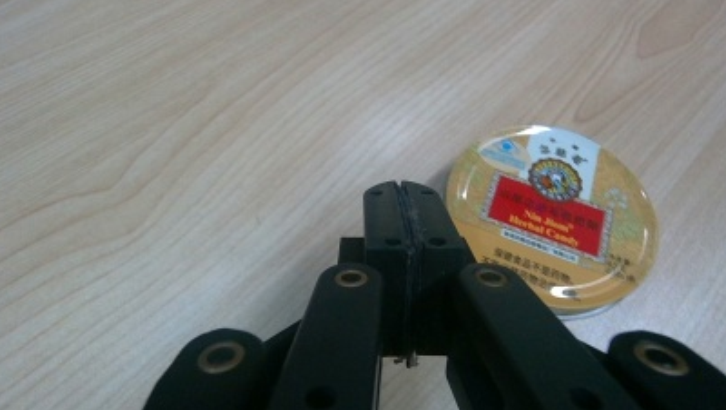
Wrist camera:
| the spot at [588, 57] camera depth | 196 mm |
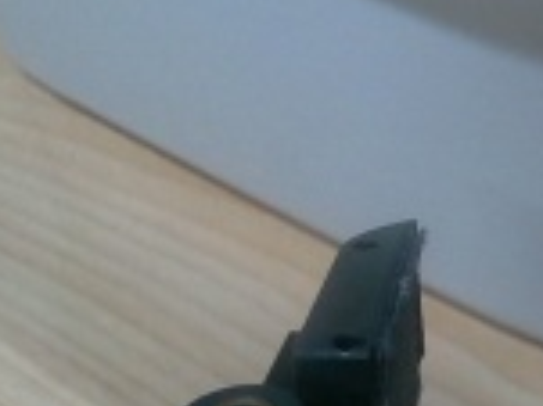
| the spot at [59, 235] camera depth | 238 mm |
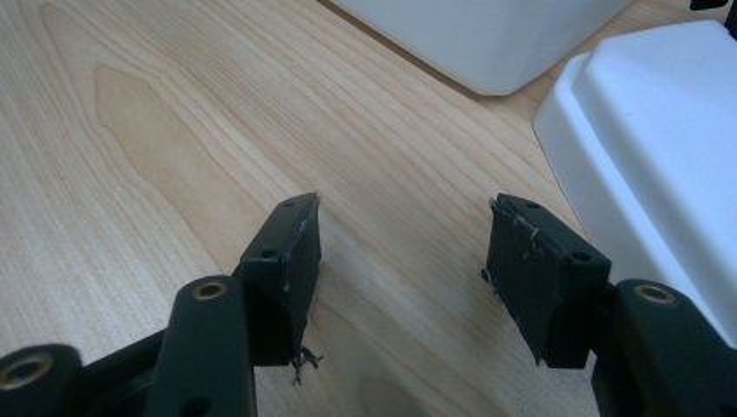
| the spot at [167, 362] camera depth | 52 mm |
